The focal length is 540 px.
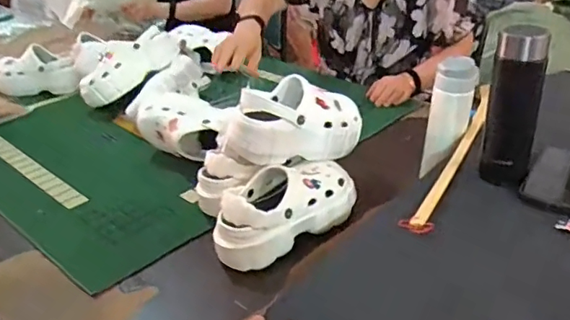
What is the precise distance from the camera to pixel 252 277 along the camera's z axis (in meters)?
0.77

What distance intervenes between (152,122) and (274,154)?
0.31 m

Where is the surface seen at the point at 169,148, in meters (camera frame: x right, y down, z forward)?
(-0.225, -0.023, 1.052)

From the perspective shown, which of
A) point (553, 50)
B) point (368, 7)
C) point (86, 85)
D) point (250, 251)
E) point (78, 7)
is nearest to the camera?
point (250, 251)

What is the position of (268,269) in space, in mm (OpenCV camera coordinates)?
(-24, 159, 782)

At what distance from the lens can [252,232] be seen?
748mm

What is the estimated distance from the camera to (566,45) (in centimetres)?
219.4

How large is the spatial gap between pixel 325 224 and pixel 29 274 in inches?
17.91

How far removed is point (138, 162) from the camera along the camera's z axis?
1.31 meters

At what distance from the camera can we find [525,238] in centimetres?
63.4

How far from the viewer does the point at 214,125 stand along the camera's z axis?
100.9 centimetres

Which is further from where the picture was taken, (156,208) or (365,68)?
(365,68)

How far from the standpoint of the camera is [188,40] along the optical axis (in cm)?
143.3

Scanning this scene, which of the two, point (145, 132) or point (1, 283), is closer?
point (1, 283)

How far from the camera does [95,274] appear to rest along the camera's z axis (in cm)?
90.4

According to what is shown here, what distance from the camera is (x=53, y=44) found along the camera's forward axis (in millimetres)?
2090

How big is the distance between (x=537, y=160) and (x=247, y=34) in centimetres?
62.8

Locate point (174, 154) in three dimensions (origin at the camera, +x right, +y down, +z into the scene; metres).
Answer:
(-0.219, -0.011, 1.066)

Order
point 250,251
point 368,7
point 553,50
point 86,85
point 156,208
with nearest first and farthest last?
point 250,251 < point 156,208 < point 86,85 < point 368,7 < point 553,50

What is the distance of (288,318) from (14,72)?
3.796ft

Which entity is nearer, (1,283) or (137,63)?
(1,283)

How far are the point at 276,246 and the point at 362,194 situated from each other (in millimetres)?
206

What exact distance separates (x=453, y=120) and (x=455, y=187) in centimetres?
18.1
